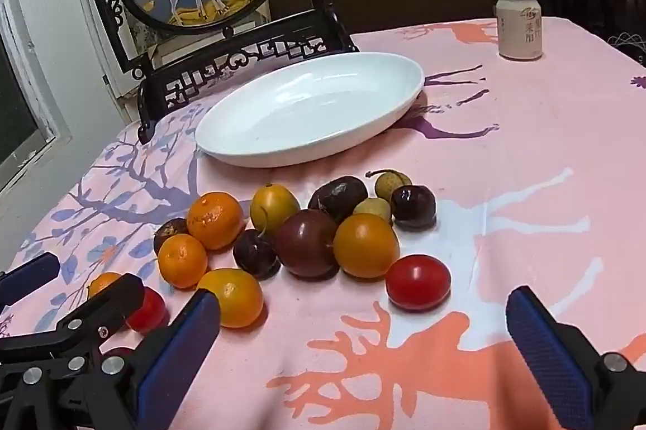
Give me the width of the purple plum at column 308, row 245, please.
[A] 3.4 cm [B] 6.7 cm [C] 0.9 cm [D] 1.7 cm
[A]
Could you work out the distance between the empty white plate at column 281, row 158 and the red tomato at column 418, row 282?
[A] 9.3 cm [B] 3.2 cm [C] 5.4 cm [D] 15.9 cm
[D]
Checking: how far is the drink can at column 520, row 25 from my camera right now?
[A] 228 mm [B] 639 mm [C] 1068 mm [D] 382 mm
[D]
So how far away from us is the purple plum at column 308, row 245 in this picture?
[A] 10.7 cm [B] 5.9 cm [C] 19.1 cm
[C]
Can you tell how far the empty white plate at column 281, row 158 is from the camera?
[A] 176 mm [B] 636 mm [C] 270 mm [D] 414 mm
[C]
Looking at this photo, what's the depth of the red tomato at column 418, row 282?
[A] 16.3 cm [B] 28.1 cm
[A]
